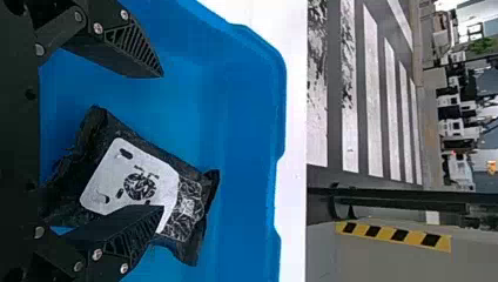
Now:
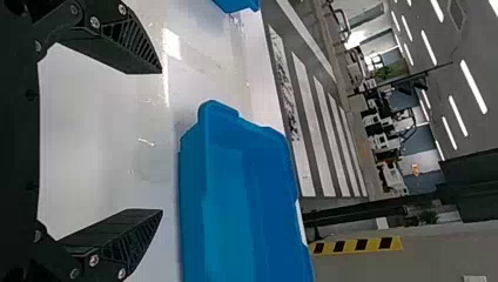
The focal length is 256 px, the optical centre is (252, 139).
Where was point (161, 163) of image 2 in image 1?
out of view
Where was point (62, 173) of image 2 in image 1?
out of view
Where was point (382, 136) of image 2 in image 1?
[457, 122]
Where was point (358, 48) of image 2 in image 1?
[453, 12]
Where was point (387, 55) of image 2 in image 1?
[490, 24]
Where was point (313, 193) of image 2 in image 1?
[355, 169]
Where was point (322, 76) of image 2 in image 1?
[396, 41]
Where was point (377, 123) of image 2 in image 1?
[455, 106]
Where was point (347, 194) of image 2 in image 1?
[396, 178]
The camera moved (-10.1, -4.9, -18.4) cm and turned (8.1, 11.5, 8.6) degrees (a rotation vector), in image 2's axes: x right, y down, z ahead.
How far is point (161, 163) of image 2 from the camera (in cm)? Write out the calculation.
Same point in image 1: out of view, so can't triangulate
Depth ≈ 32.1 cm
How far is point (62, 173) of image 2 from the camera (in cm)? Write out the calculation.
Same point in image 1: out of view, so can't triangulate
Depth ≈ 22.8 cm
